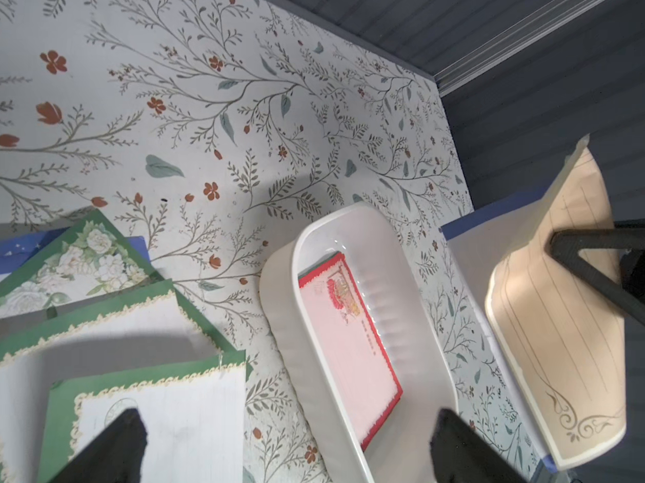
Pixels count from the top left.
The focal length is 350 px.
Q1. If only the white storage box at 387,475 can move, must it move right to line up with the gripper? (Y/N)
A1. N

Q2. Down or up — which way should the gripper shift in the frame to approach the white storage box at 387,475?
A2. down

